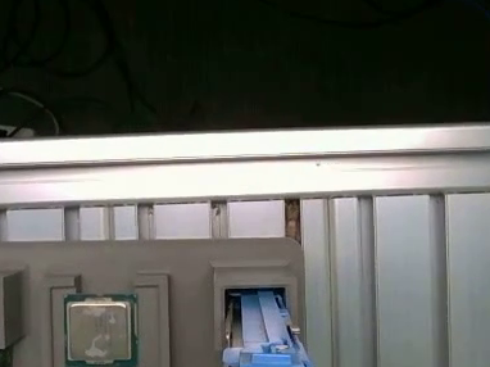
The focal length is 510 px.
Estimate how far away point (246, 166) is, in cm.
27.8
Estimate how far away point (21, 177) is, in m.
0.275
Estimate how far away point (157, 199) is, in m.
0.277
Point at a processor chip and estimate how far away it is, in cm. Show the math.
Position in the image: (100, 322)
Endpoints: (66, 331), (135, 331)
Size in the image = 135 - 66 = 69 px
True size ≈ 3.5 cm
Distance from the camera = focal length · true size / size in the image = 510 · 3.5 / 69 = 25.9 cm
